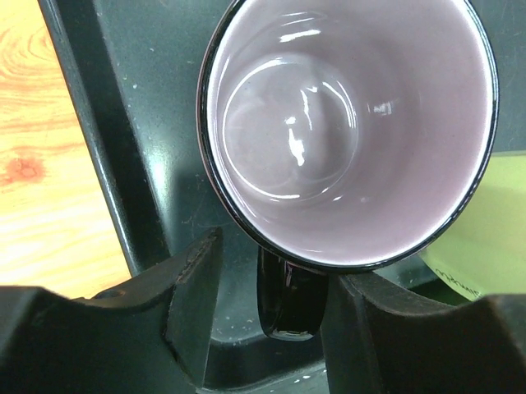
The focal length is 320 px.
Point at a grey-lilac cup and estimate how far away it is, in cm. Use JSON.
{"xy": [345, 123], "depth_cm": 14.0}
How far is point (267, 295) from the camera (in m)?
0.13
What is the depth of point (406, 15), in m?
0.10
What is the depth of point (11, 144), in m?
0.15
